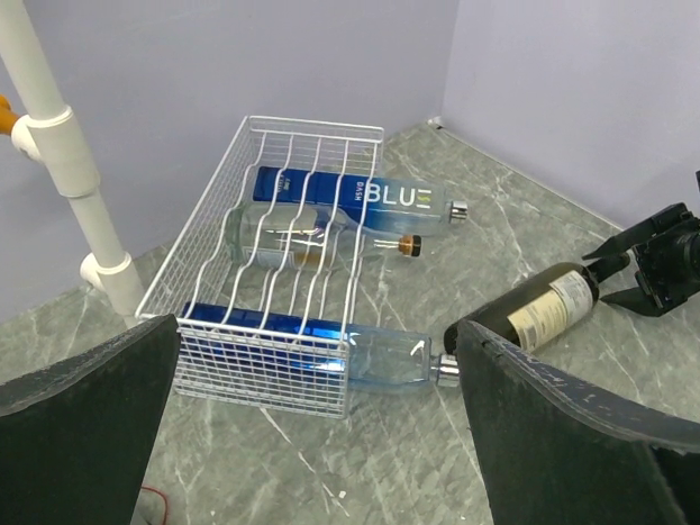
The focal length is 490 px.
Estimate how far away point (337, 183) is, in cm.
64.6
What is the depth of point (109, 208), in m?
0.646
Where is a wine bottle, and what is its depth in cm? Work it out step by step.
Location: (546, 304)
Edges: (538, 274), (569, 326)
Size in pixels = √((569 - 538)² + (326 - 274)²) = 61 px
Actual size ≈ 7.0 cm
Distance from the camera = focal length · actual size / size in pixels = 490 · 7.0 / 61 = 56.2 cm
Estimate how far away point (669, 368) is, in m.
0.583
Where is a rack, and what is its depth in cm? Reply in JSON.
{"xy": [233, 370], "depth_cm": 49.7}
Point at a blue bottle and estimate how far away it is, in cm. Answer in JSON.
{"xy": [411, 208], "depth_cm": 68.7}
